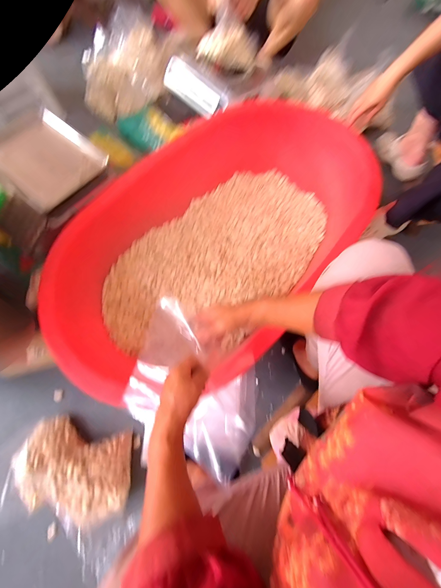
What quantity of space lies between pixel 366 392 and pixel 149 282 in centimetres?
64.5

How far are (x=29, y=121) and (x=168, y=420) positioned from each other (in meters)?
0.97

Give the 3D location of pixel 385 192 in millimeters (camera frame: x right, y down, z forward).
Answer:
(730, -451, 1036)

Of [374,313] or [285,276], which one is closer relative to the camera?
[374,313]

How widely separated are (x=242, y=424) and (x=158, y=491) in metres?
0.44

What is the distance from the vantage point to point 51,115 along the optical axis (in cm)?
69.0

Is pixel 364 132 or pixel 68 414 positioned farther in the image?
pixel 364 132

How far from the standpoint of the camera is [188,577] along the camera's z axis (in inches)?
8.32

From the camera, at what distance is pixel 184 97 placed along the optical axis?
2.979ft

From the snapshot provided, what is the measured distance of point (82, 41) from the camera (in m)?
1.35

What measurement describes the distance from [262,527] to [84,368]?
16.28 inches

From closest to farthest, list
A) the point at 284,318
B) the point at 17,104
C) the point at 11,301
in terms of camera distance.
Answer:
the point at 284,318, the point at 11,301, the point at 17,104

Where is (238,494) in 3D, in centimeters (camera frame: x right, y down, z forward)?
(2.8, 30.6, 35.6)

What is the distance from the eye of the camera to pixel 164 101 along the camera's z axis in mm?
873

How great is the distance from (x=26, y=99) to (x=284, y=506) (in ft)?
5.24

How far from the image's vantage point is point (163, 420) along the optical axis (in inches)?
11.76

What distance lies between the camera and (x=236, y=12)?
0.85 meters

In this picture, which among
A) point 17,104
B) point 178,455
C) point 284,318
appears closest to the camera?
point 178,455

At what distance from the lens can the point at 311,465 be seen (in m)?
0.27

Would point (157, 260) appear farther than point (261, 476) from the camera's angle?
Yes

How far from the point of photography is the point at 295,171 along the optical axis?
88.9 centimetres

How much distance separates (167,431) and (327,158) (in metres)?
0.90

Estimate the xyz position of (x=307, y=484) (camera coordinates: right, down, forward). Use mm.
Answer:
(95, 209, 256)
